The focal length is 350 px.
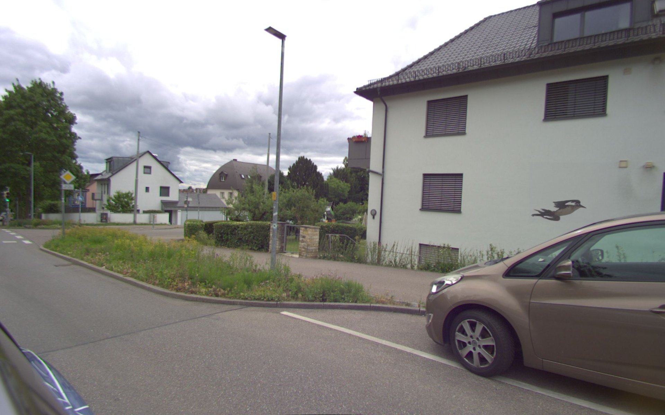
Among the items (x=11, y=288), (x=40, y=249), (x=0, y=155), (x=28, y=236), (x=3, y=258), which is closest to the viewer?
(x=11, y=288)

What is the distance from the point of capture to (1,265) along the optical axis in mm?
10589

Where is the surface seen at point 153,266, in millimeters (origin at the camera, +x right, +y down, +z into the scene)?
(-4447, 1512, 8870)

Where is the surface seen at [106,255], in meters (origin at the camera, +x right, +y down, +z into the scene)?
(-7.04, 1.51, 11.00)

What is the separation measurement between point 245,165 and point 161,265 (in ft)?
195

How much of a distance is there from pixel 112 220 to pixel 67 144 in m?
8.25

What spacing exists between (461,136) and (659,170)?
543 centimetres

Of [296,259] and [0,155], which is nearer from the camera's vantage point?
[296,259]

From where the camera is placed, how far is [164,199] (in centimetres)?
4521

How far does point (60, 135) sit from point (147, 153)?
426 inches

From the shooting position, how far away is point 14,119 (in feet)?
101

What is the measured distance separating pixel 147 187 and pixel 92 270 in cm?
3841

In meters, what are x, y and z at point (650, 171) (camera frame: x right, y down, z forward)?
(8.75, -0.92, 9.35)

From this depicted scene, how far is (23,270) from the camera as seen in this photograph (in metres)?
9.82

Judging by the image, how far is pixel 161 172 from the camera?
44865mm

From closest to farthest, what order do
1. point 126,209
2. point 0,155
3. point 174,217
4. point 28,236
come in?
point 28,236
point 0,155
point 126,209
point 174,217

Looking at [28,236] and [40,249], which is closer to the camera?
[40,249]

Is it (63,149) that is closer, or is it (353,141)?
(353,141)

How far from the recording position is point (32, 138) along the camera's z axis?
3139cm

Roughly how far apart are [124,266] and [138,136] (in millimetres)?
29585

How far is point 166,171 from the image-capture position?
45234mm

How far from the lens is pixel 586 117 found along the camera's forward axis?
1027cm

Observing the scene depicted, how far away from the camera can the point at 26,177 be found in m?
31.1
